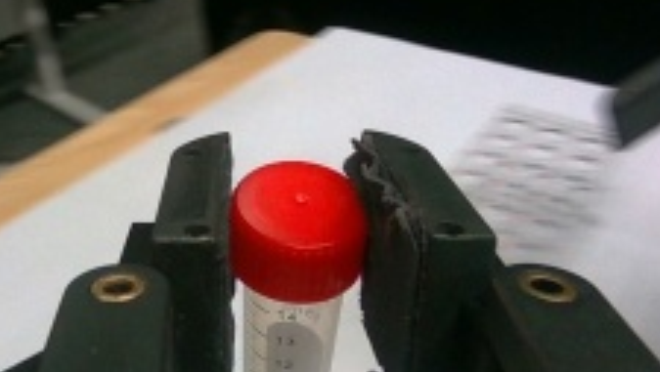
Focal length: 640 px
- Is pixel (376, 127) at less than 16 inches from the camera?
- No
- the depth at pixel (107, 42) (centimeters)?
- Roughly 227.1 centimeters.
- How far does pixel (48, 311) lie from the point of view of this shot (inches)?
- Looks like 15.4 inches.
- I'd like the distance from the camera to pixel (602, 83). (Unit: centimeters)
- 107.4 centimeters from the camera.
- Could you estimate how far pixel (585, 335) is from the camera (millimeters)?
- It's 68 millimeters away.
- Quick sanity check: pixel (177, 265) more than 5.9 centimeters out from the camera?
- Yes
